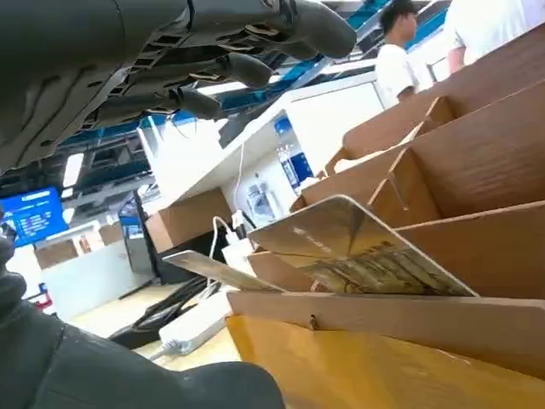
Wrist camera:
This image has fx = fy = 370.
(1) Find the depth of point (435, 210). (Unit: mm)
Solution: Along the camera's viewing axis, point (435, 210) is 211 millimetres out.
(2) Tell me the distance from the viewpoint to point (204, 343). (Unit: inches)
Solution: Point (204, 343) is at a depth of 15.9 inches.
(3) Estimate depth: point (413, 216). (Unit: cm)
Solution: From the lens, point (413, 216) is about 20.0 centimetres away.
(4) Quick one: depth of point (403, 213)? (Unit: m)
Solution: In this image, the depth of point (403, 213) is roughly 0.197 metres.
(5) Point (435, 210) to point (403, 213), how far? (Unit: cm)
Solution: The direct distance between point (435, 210) and point (403, 213) works out to 2.7 centimetres.
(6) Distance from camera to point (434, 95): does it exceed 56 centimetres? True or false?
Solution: false
